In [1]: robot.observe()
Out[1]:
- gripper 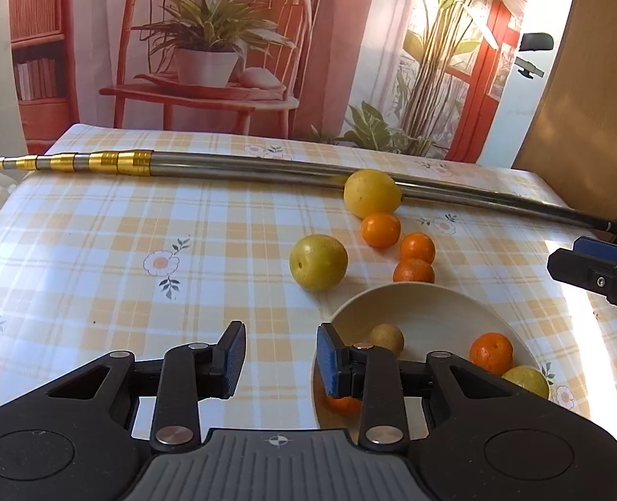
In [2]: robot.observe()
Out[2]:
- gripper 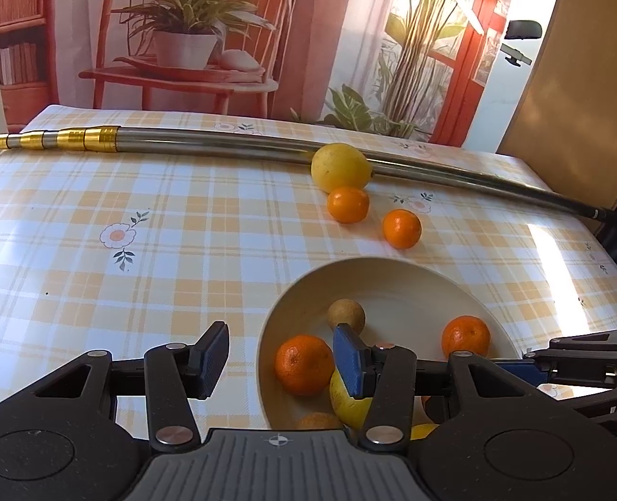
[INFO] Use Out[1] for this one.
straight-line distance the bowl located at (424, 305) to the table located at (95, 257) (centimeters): 28.4
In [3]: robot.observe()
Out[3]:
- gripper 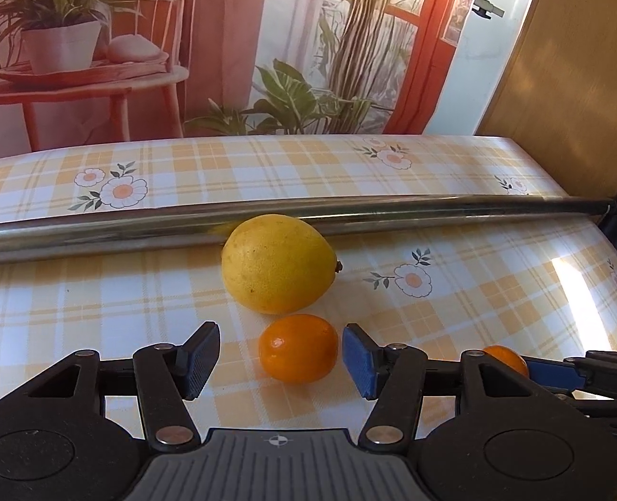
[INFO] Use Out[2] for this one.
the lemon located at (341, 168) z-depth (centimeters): 34.0
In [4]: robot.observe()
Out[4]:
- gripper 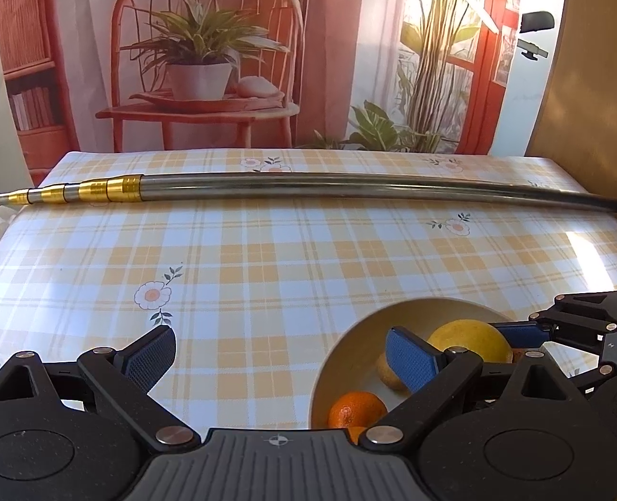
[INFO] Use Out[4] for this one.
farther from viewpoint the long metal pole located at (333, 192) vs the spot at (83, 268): long metal pole located at (333, 192)
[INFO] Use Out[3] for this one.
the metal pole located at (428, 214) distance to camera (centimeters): 27.3
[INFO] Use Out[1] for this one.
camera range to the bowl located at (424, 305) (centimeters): 28.5
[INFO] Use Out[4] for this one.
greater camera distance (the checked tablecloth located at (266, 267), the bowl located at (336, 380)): checked tablecloth
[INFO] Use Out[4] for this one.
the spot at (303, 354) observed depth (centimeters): 24.3
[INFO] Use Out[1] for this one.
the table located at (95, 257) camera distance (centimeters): 27.0
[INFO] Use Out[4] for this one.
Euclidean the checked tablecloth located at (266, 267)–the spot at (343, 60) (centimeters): 56.4
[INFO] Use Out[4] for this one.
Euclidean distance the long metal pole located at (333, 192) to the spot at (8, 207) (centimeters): 41.4
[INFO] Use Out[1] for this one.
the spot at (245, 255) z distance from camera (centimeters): 31.3
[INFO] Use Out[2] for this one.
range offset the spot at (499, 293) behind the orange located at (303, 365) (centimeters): 13.3
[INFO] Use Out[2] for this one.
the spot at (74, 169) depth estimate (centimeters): 31.3
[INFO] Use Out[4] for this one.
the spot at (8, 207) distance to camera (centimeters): 33.6
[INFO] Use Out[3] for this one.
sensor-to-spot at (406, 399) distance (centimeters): 7.4
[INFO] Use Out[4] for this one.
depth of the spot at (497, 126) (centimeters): 76.6
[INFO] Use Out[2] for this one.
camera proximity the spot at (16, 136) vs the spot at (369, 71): spot at (16, 136)
